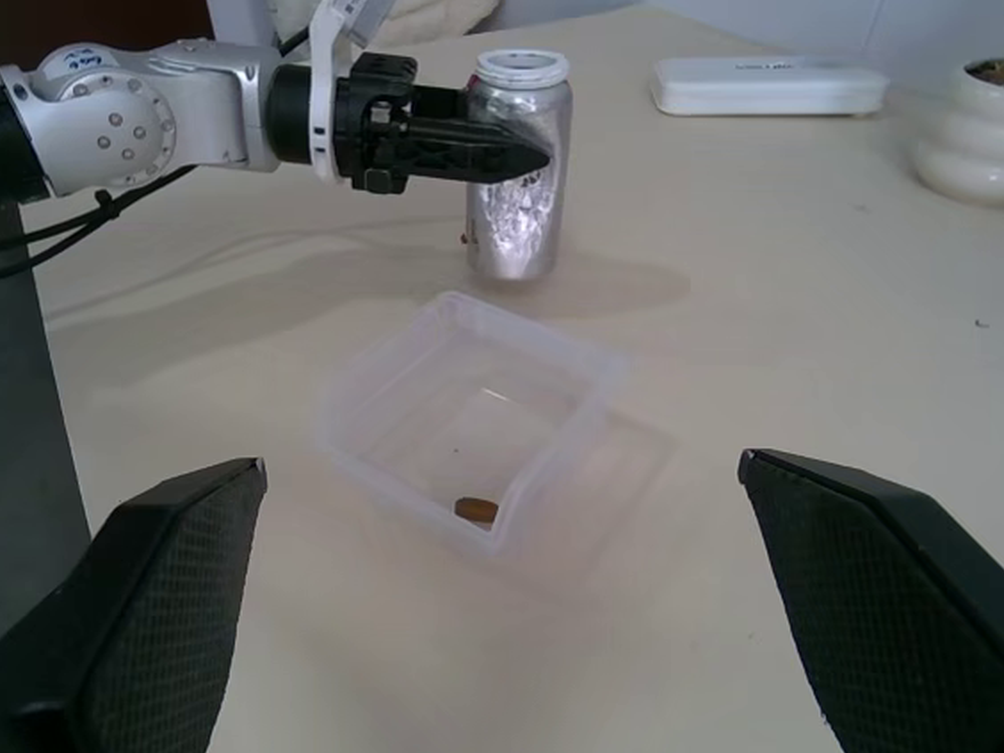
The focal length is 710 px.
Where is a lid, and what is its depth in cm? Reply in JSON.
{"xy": [508, 68], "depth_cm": 35.2}
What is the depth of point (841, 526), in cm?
7.9
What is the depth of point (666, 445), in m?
0.33
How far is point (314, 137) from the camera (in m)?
0.35
